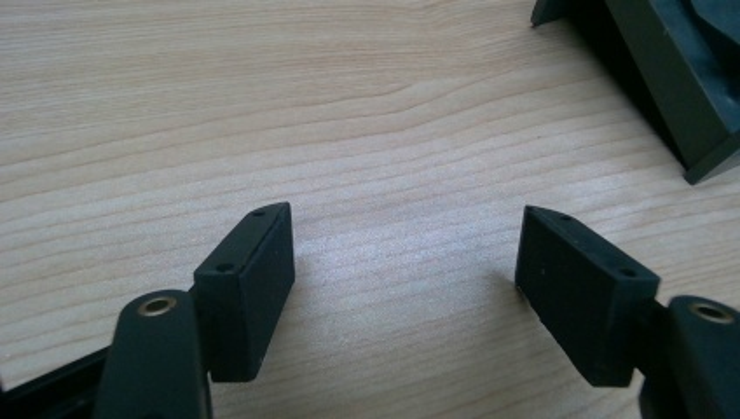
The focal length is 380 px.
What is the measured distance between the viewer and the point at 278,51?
15.5cm

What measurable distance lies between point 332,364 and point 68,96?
0.136 m

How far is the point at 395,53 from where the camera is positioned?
0.517 ft

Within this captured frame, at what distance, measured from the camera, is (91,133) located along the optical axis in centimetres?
13.1

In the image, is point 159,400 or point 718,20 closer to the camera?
point 159,400

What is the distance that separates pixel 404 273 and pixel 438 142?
5.1cm

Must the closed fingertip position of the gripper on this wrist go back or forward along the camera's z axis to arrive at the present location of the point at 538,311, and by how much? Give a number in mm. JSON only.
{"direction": "back", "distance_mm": 25}

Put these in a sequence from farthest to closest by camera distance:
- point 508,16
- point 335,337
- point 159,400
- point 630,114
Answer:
point 508,16, point 630,114, point 335,337, point 159,400

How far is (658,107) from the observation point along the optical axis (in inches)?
5.29

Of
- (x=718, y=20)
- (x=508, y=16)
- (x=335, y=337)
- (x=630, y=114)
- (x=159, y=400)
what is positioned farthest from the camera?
(x=508, y=16)

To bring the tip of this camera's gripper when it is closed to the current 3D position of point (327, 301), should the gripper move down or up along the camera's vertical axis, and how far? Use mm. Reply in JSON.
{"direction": "down", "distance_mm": 18}

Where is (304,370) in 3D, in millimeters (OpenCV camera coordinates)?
(-17, 41, 96)

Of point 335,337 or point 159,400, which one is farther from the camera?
point 335,337

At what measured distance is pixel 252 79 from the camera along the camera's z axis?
14.7 cm

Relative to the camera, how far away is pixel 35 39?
0.505 ft

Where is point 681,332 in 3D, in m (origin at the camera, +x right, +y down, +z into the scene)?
(0.044, 0.017, 0.054)

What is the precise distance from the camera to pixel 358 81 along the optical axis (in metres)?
0.149

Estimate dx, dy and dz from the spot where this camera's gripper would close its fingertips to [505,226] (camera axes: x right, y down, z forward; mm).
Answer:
(33, -2, 5)

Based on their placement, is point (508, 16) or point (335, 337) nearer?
point (335, 337)

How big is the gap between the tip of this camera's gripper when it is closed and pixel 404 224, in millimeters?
5

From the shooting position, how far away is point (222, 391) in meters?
0.091

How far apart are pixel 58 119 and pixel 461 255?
14.6cm

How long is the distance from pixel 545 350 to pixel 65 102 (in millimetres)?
179

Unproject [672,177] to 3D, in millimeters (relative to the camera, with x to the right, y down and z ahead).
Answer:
(104, -11, 130)

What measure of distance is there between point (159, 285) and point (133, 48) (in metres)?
0.107

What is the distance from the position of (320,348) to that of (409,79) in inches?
4.16

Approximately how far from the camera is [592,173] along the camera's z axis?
130mm
